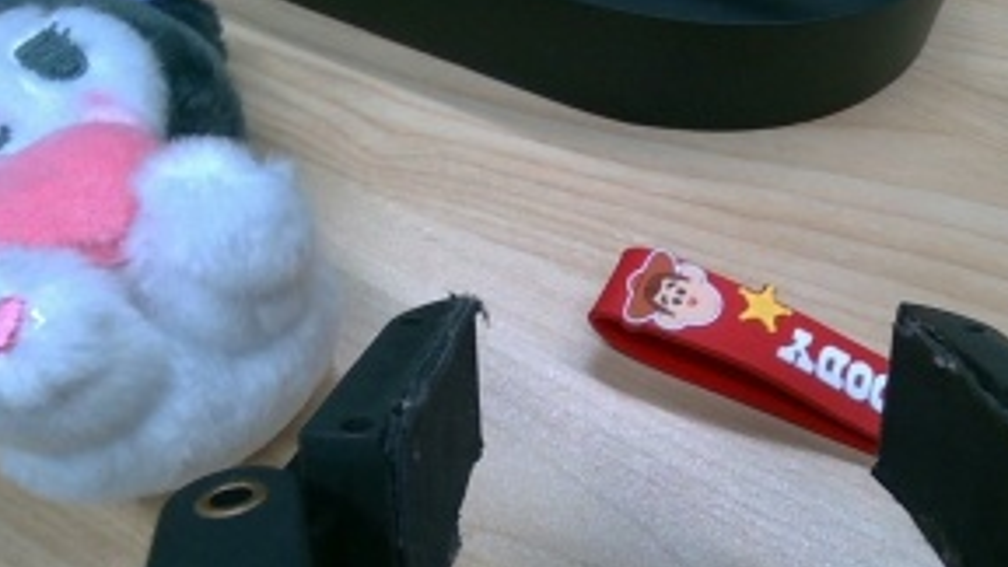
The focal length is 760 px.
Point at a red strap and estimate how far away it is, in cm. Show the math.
Pixel: (736, 341)
Edges: (726, 397), (770, 287)
Size in pixels = √((770 - 726)² + (397 - 287)²) = 118 px
Physical size ≈ 2.2 cm
Distance from the camera = focal length · physical size / size in pixels = 760 · 2.2 / 118 = 14.2 cm
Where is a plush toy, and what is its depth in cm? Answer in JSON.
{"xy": [71, 309], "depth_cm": 9.0}
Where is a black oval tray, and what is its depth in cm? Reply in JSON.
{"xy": [666, 78], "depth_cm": 17.7}
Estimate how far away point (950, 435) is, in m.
0.083
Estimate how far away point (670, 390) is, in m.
0.145
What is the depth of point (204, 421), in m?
0.105
